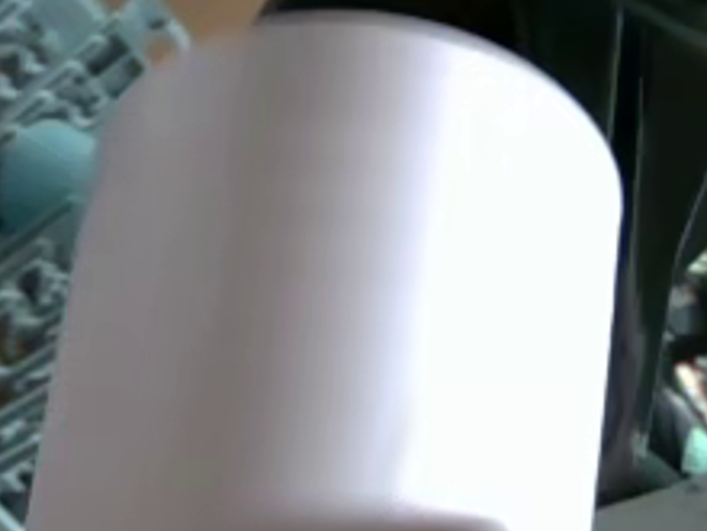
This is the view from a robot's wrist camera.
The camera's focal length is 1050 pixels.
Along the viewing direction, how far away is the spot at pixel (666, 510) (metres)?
The depth of the spot at pixel (666, 510) is 0.487 metres.
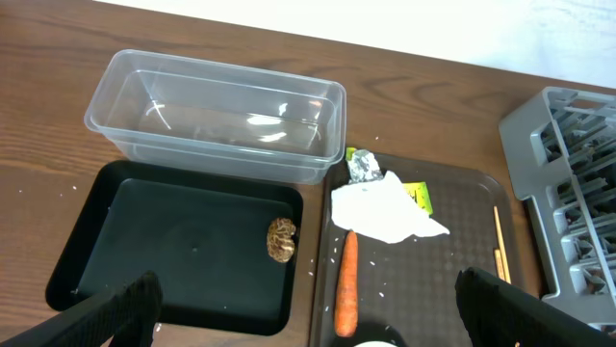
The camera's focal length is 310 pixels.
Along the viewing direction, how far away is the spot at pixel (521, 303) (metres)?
The depth of the spot at pixel (521, 303) is 0.070 metres.
